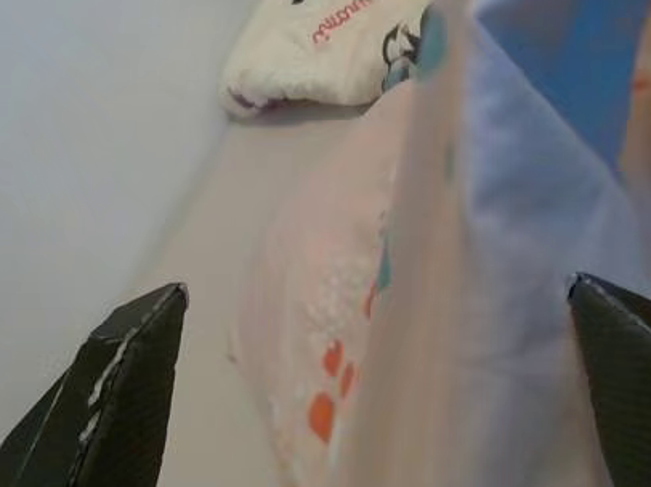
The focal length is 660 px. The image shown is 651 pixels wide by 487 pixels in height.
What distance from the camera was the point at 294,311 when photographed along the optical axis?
19.18 inches

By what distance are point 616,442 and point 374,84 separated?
2.420ft

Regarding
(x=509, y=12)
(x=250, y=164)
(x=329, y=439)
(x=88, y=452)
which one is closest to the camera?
(x=88, y=452)

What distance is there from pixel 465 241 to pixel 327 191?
45.6 cm

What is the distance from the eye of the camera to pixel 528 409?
0.359ft

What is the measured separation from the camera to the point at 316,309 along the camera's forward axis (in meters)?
0.47

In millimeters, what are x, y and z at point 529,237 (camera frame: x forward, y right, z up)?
(110, 34, 1)

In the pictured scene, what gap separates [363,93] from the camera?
812mm

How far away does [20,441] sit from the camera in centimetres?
7.4

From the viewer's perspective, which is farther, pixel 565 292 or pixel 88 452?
pixel 565 292

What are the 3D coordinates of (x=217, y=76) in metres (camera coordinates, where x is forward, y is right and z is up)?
(0.996, -0.169, 0.261)

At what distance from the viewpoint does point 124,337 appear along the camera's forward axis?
0.295 feet

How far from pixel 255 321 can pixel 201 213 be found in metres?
0.41

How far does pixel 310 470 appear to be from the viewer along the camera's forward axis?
419 mm

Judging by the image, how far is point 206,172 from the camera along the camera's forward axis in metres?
0.97

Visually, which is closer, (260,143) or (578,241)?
(578,241)

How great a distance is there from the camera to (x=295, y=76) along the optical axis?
0.86 metres

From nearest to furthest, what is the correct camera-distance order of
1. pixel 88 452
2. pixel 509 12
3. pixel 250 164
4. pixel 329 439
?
1. pixel 88 452
2. pixel 509 12
3. pixel 329 439
4. pixel 250 164

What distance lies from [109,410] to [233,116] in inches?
37.93

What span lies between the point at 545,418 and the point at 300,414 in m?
0.34

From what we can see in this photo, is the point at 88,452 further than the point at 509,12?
No

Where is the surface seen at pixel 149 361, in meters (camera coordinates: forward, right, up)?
(0.094, -0.025, -0.017)

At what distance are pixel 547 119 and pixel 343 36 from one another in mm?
777
